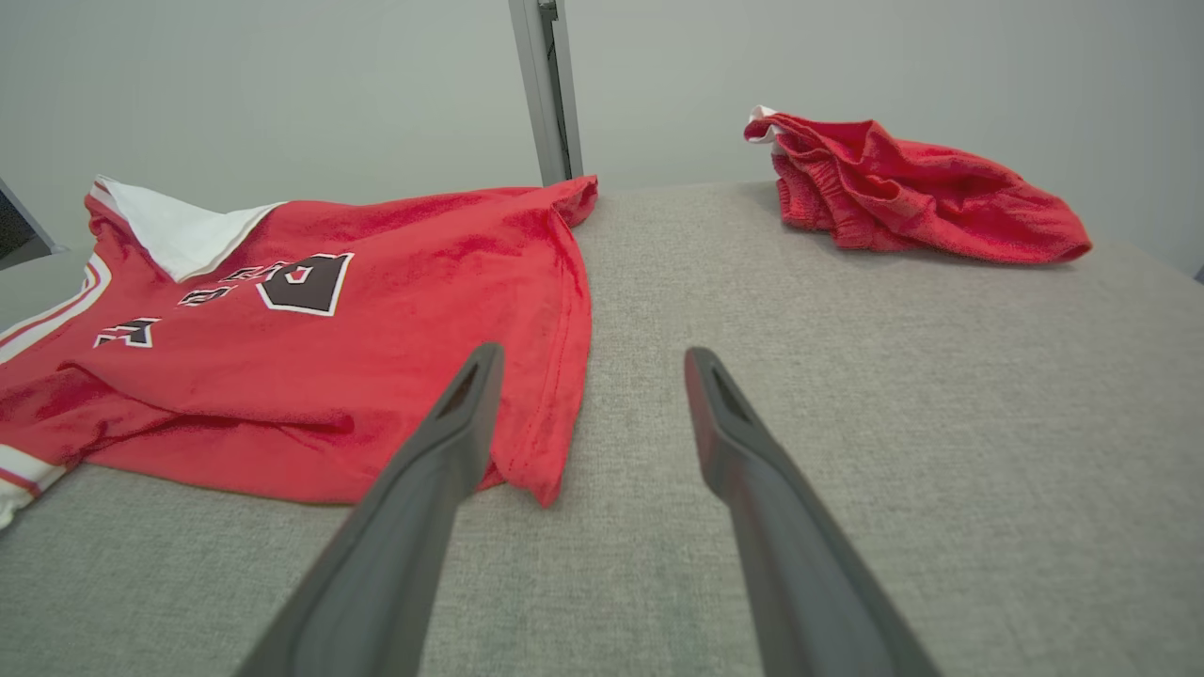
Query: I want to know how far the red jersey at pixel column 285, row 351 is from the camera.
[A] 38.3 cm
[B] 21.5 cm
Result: [B]
